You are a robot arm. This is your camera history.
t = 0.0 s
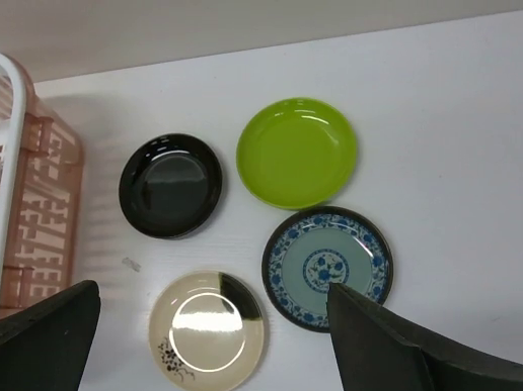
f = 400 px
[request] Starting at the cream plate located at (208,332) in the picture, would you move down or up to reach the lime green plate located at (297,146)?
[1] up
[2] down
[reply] [1]
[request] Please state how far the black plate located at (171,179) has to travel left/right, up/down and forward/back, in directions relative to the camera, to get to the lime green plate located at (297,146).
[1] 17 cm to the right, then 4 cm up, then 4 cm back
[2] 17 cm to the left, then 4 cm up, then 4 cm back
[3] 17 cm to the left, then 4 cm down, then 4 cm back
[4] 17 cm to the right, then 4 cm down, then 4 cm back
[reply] [1]
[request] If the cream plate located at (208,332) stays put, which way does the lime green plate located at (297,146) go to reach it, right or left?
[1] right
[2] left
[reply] [2]
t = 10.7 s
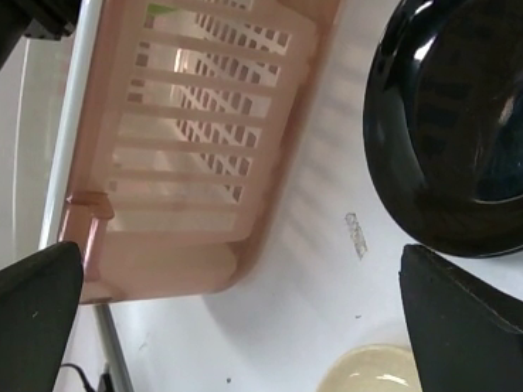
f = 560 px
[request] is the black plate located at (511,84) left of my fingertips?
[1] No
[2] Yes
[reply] [1]
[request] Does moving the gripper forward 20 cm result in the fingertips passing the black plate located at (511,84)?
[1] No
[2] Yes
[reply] [2]
